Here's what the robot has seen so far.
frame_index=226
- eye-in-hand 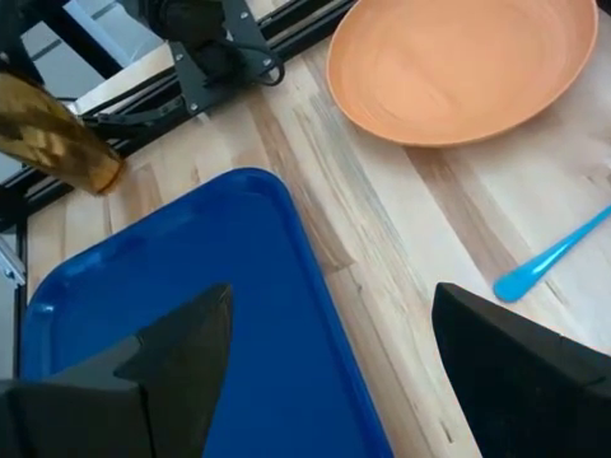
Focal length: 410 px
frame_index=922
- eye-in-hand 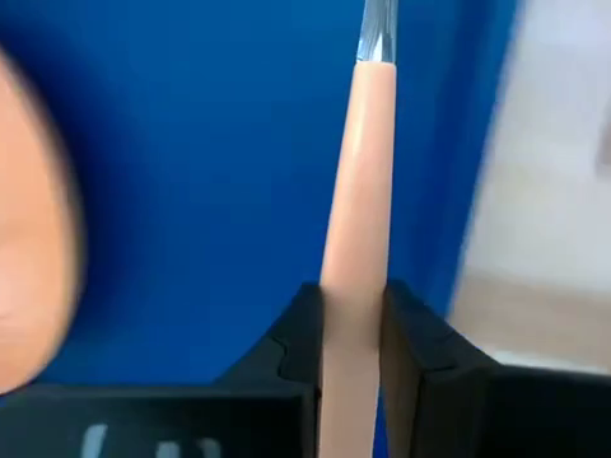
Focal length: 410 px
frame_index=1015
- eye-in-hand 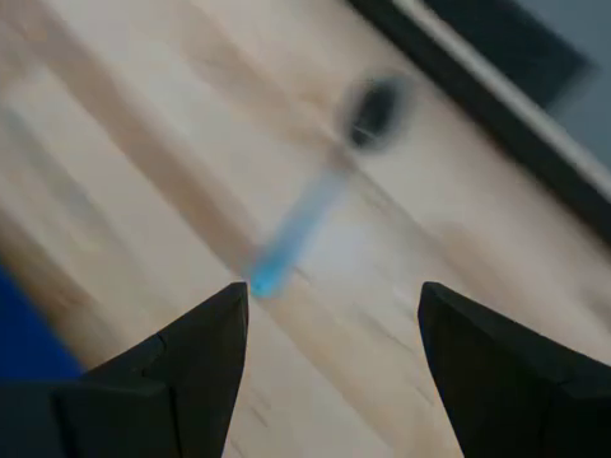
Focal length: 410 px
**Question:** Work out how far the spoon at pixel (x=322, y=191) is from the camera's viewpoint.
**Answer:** Depth: 32.8 cm.

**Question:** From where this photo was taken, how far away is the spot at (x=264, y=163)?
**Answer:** 33.2 cm.

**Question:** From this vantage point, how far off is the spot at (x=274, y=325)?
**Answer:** Looks like 31.1 cm.

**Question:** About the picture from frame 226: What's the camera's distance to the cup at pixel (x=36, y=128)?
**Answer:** Roughly 43.9 cm.

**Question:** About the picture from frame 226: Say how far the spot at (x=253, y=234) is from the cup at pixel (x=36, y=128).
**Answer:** It comes to 26.7 cm.

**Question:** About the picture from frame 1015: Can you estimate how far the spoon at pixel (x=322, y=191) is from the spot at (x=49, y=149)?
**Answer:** About 22.9 cm.

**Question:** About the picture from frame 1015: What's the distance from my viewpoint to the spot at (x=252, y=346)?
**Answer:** 30.9 cm, roughly.

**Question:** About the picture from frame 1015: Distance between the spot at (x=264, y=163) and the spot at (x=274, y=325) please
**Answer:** 12.9 cm

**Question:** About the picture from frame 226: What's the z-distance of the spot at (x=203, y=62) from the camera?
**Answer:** Around 50.0 cm.

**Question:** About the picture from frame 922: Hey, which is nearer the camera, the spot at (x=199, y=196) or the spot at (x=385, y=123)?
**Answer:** Pretty sure it's the spot at (x=385, y=123).

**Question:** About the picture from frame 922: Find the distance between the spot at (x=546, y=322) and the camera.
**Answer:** It's about 19.6 cm away.

